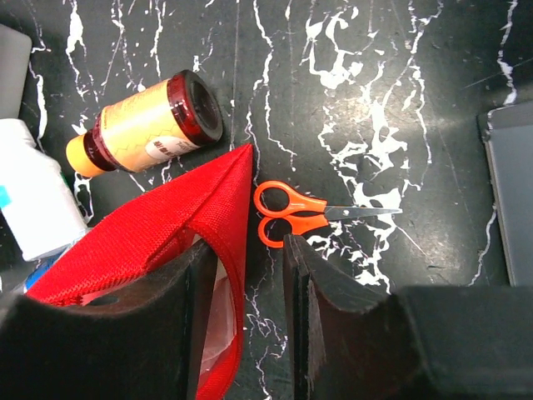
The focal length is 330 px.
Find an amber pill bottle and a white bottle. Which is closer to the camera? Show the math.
Amber pill bottle: at (151, 125), depth ≈ 18.4 cm
White bottle: at (33, 201), depth ≈ 22.4 cm
Depths: 18.4 < 22.4
Closer: amber pill bottle
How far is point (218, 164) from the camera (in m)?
0.177
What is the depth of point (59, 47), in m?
0.241
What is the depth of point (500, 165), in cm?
16.5
